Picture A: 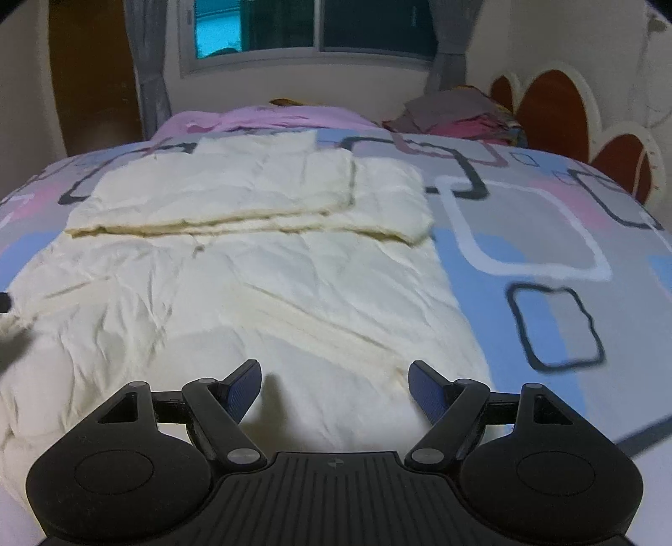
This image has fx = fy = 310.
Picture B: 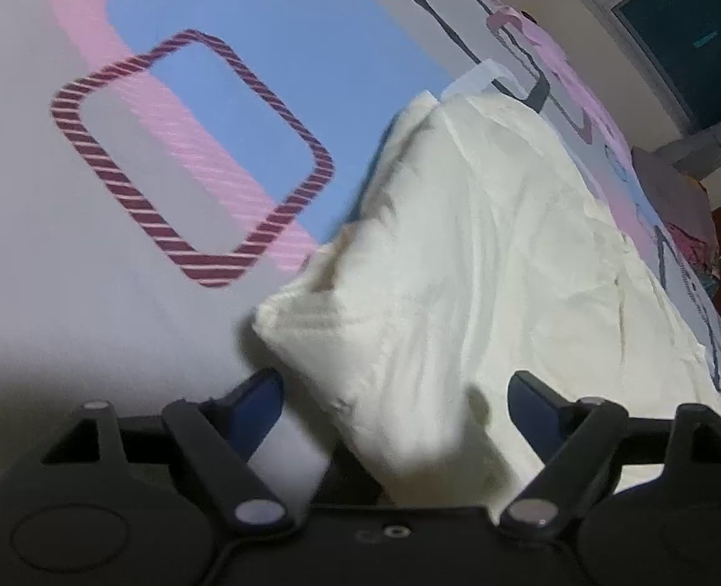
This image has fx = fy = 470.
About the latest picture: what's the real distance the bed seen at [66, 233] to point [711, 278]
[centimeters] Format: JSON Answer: {"result_cm": 196.2}
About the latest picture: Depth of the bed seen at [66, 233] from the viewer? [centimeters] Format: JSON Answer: {"result_cm": 12.3}
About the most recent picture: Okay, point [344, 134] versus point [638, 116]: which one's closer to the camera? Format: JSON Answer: {"result": "point [344, 134]"}
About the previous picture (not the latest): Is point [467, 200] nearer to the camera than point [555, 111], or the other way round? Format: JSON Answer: {"result": "point [467, 200]"}
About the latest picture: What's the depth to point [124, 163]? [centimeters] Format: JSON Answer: {"result_cm": 14.5}
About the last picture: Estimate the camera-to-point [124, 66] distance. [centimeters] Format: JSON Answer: {"result_cm": 15.6}
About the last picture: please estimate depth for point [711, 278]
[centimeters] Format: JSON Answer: {"result_cm": 145.0}
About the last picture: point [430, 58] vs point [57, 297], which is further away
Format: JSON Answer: {"result": "point [430, 58]"}
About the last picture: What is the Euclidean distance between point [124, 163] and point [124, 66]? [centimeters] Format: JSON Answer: {"result_cm": 4.9}
